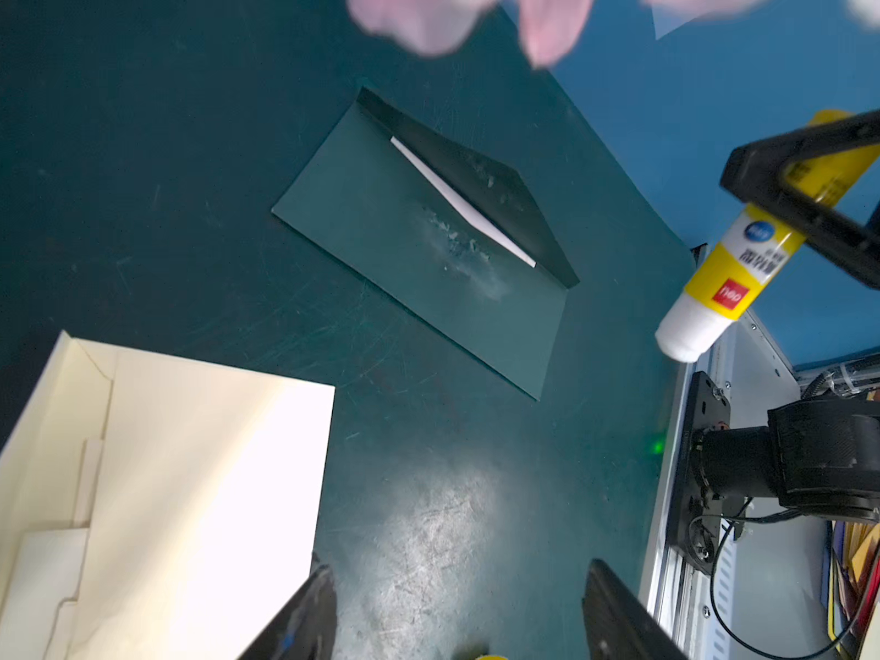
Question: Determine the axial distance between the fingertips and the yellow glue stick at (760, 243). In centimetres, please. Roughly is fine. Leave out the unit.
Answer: 9

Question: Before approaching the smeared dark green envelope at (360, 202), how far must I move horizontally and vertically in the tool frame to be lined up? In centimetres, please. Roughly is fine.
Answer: left: 7, up: 6

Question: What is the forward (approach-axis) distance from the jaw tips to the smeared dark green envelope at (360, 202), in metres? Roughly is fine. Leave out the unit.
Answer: 0.20

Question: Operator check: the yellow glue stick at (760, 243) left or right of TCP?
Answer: right

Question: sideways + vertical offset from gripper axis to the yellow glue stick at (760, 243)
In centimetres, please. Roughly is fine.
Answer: right: 12, up: 6

